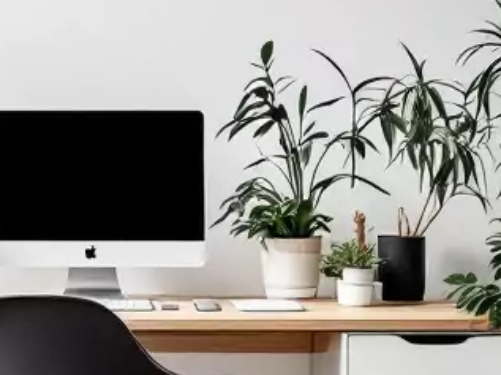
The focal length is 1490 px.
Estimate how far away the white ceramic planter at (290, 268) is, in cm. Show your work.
Edge pixels: (290, 238), (290, 300)
Physical span ≈ 13.9 cm
Apparent span = 300 − 238 = 62 px
Distance = focal length × physical span / apparent span = 1490 × 13.9 / 62 = 334.0 cm
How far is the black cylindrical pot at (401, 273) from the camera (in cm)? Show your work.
Edge pixels: (400, 234), (400, 303)
Physical span ≈ 15.9 cm
Apparent span = 303 − 234 = 69 px
Distance = focal length × physical span / apparent span = 1490 × 15.9 / 69 = 343.3 cm
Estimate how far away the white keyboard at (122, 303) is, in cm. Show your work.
Edge pixels: (97, 303), (154, 306)
Physical span ≈ 12.2 cm
Apparent span = √((154 − 97)² + (306 − 303)²) = 57 px
Distance = focal length × physical span / apparent span = 1490 × 12.2 / 57 = 318.9 cm
